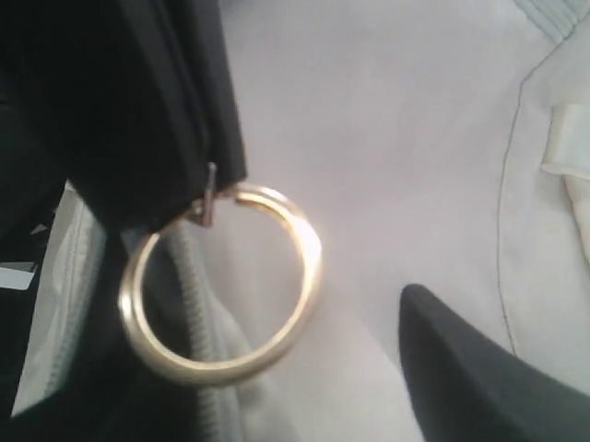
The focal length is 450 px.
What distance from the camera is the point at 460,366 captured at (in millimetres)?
84

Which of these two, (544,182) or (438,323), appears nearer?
(438,323)

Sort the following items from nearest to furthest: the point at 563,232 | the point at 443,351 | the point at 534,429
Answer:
the point at 534,429, the point at 443,351, the point at 563,232

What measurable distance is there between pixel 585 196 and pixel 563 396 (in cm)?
21.7

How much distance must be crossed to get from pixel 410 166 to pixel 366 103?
4.2 cm

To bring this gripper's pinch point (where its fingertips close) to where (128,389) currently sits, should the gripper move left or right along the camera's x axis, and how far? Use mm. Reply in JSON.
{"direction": "left", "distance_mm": 29}

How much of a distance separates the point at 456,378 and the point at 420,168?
0.17 metres

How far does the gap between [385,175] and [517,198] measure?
7.5 cm

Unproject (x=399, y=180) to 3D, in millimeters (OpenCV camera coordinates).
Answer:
(57, -11, 245)

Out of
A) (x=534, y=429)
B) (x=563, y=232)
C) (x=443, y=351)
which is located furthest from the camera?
(x=563, y=232)

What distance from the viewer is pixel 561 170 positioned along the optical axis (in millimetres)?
245

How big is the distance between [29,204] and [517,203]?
34.9 centimetres

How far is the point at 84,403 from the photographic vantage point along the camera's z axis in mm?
70

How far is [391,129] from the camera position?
250mm

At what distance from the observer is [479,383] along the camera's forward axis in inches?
2.95

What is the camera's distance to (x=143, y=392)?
82 mm

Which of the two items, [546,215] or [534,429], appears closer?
[534,429]

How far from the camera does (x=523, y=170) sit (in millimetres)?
257

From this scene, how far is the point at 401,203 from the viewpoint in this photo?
0.24 metres

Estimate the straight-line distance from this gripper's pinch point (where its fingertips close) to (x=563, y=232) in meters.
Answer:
0.20

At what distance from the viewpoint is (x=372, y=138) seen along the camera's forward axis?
0.25 metres

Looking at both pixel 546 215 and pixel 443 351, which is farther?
pixel 546 215

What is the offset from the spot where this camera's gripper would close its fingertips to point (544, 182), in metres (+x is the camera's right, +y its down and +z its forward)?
(0.139, -0.044, 0.137)

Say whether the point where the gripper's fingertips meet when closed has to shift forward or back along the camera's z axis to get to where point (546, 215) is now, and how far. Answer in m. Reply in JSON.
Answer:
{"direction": "forward", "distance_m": 0.131}

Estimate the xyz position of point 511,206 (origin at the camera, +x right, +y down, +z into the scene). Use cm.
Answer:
(11.9, 0.3, 25.0)

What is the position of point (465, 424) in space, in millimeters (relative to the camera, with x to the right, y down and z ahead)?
(31, 40, 83)
